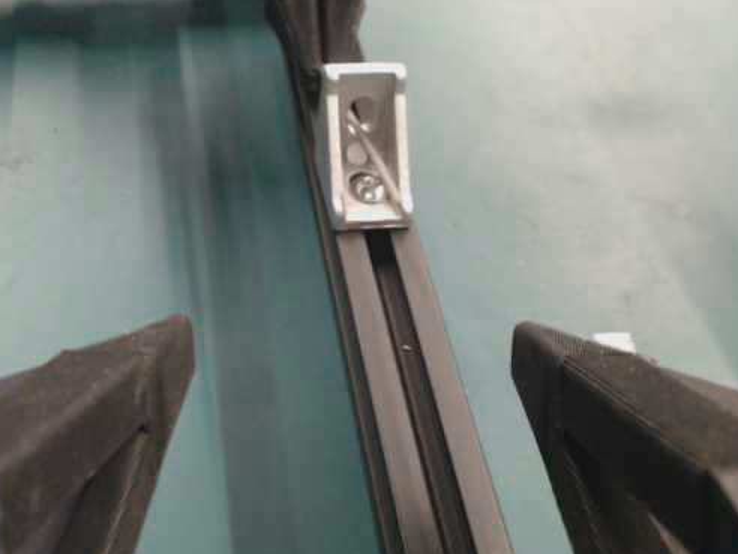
Can you measure pixel (732,425) to the fitting at (371,144) (cm)? Tell me briefly.
Answer: roughly 14.1cm
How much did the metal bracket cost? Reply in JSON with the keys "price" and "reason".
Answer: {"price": null, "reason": "The photo can't show what the bracket cost."}
Is it pixel (338,401) or pixel (377,440) that's farther from the camera? Tell me briefly.
Answer: Looks like pixel (338,401).
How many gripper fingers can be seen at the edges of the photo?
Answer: Two gripper fingers
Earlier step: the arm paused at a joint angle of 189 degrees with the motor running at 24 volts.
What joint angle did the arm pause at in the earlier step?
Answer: 189 degrees
At what distance from the camera does pixel (468,48) appear (cm)? Tell me briefly.
Answer: Looks like 35.7cm.
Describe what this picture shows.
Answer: Two dark gripper fingers reach in from the sides over a dark slotted rail with a silver corner bracket on it, against a blue-green surface.
How far back from the lens is the fitting at (371,144) (cm)? Tell me briefly.
Answer: Looks like 23.4cm.
